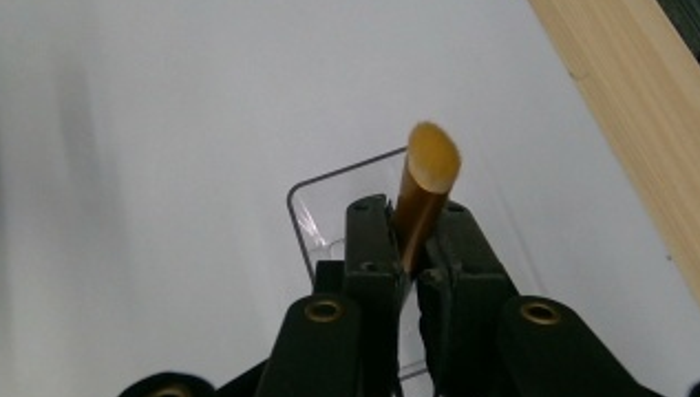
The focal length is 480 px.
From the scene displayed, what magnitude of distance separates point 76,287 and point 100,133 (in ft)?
0.35

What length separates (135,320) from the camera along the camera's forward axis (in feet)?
0.95

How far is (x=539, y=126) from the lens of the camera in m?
0.31

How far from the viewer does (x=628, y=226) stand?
286mm

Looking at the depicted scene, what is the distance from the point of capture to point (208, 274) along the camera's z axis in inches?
11.61

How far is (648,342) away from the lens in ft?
0.87

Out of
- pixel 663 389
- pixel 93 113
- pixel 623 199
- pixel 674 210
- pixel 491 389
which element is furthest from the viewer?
pixel 93 113

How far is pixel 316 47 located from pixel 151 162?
0.14 m

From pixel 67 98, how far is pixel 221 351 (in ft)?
0.71

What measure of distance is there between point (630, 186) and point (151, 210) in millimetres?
304

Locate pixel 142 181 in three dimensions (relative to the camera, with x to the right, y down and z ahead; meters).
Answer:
(-0.137, -0.011, 0.319)

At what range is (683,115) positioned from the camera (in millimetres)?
330

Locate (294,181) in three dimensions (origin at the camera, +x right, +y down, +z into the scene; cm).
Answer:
(-3.5, -1.1, 30.9)

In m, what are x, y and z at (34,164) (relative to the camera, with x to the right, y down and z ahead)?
(-0.217, -0.024, 0.330)

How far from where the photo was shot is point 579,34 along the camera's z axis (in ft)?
1.16

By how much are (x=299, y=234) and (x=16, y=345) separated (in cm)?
22.0

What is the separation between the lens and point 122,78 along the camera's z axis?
345mm

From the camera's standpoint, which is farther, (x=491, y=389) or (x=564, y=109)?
(x=564, y=109)

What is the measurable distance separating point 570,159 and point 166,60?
285mm

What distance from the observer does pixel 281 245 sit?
0.30 metres

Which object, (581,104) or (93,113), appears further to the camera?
(93,113)

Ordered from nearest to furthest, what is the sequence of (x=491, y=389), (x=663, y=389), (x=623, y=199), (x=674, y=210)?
1. (x=491, y=389)
2. (x=663, y=389)
3. (x=623, y=199)
4. (x=674, y=210)

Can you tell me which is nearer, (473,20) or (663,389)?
(663,389)
